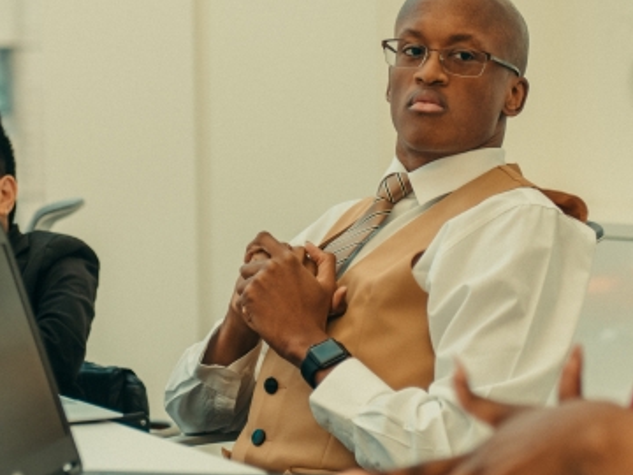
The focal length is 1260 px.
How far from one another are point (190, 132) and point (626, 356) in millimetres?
1402

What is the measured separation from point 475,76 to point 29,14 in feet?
8.90

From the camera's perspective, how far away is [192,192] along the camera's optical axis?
372 centimetres

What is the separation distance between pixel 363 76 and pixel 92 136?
32.3 inches

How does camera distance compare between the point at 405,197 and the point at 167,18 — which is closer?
the point at 405,197

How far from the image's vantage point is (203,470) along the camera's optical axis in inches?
57.1

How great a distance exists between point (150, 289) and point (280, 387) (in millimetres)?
1716

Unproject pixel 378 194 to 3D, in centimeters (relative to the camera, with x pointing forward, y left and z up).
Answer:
(227, -11, 8)

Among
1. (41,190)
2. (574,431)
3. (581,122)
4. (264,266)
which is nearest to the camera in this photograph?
(574,431)

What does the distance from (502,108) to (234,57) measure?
1610mm

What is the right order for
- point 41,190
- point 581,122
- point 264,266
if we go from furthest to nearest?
point 41,190 > point 581,122 > point 264,266

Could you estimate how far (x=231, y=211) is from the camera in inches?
148

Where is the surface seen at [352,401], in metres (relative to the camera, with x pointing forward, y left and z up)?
(1.90, -0.05, -0.25)

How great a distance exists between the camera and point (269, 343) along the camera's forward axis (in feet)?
6.69

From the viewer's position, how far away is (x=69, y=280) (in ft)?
8.26

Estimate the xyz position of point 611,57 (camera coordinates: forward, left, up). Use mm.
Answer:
(3487, -816, 499)

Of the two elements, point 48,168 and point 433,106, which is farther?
point 48,168

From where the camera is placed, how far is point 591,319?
3342 mm

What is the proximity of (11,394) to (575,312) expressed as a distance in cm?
98

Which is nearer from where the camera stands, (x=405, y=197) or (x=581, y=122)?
(x=405, y=197)

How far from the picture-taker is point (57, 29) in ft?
12.0

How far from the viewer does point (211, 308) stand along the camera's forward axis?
3.81 m

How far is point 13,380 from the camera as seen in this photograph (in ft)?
4.28
